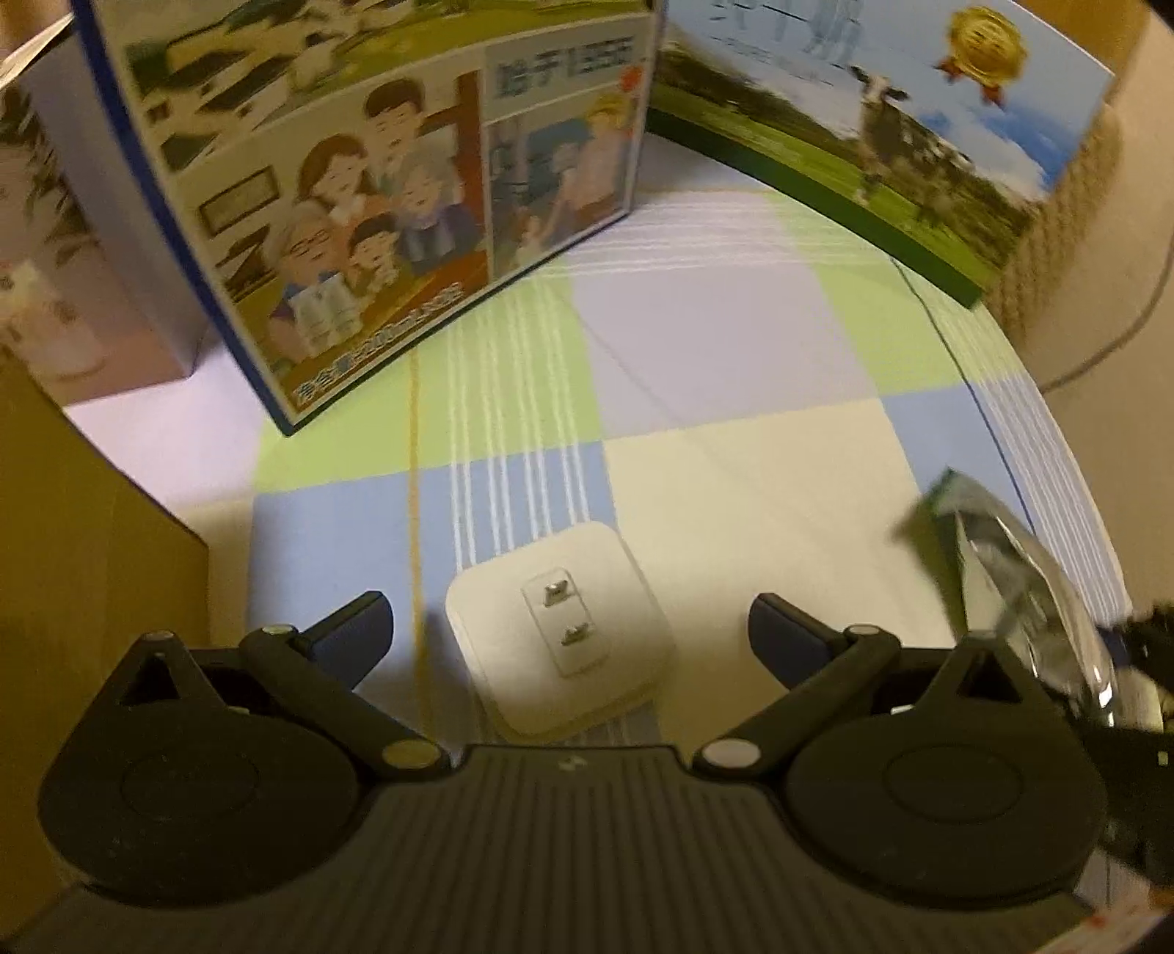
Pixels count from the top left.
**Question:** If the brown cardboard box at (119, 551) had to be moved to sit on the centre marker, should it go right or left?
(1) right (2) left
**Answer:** (1)

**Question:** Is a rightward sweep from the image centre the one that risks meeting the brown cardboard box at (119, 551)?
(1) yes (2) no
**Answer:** (2)

